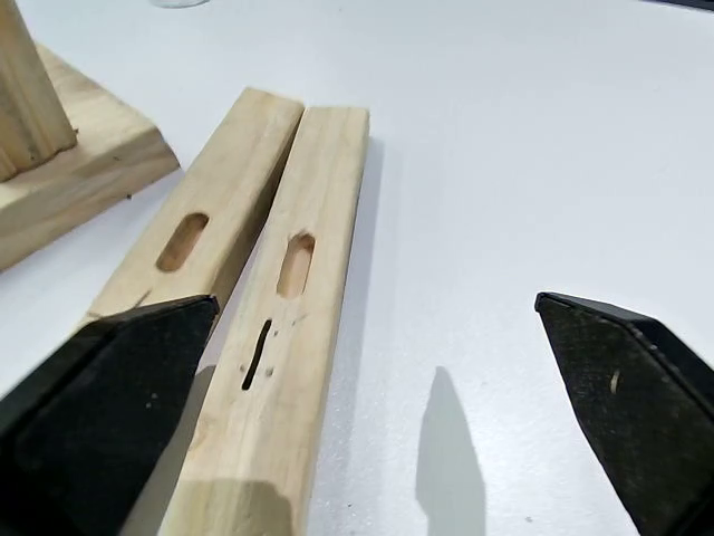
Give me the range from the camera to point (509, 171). Around 19.0 cm.
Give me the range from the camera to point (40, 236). Around 15.3 cm.
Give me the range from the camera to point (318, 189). Around 15.1 cm.
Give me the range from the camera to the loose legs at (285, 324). Around 11.4 cm.
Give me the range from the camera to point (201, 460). Around 9.2 cm.
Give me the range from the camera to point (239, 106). Around 17.8 cm.
